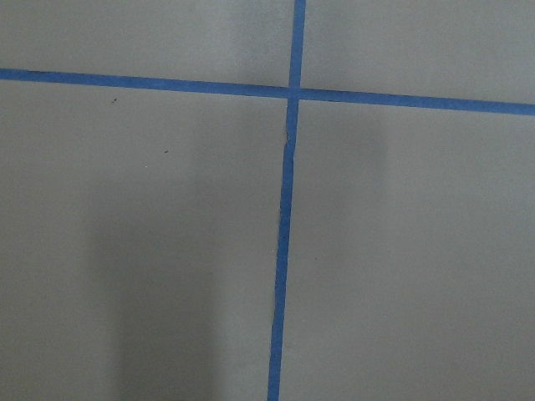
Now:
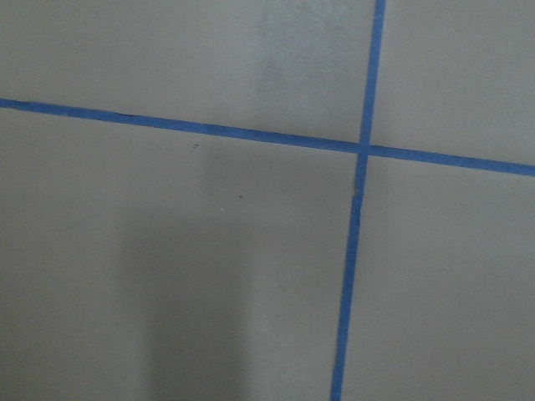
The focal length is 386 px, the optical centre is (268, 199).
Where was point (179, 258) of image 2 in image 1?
[105, 220]
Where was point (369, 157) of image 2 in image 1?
[300, 101]
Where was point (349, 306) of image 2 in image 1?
[287, 258]
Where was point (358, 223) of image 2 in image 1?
[291, 172]
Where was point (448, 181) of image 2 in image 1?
[384, 122]
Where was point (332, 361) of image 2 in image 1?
[272, 316]
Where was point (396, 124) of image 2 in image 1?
[326, 64]
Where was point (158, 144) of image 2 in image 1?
[74, 100]
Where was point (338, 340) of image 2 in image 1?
[276, 294]
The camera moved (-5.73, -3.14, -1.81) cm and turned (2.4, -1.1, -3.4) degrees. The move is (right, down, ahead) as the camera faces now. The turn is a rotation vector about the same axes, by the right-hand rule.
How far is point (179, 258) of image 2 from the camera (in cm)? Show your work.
Match in image 1: (105, 220)
Lens distortion: small
Without the rotation = (105, 220) rotated by (-2.4, 1.1, 3.4) degrees = (112, 227)
Shift in x = 112 - 179 = -67 px
Pixels from centre = 112 - 268 = -156 px
Depth = (focal length · move right - pixels from centre · move ahead) / shift = (386 · (-5.73) - (-156) · (-1.81)) / (-67) = (-2211.78 - 282.36) / (-67) = -2494.14 / (-67) = 37.2 cm
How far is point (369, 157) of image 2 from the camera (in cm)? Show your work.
Match in image 1: (300, 101)
Lens distortion: small
Without the rotation = (300, 101) rotated by (-2.4, 1.1, 3.4) degrees = (312, 120)
Shift in x = 312 - 369 = -57 px
Pixels from centre = 312 - 268 = 44 px
Depth = (focal length · move right - pixels from centre · move ahead) / shift = (386 · (-5.73) - 44 · (-1.81)) / (-57) = (-2211.78 - (-79.64)) / (-57) = -2132.14 / (-57) = 37.4 cm
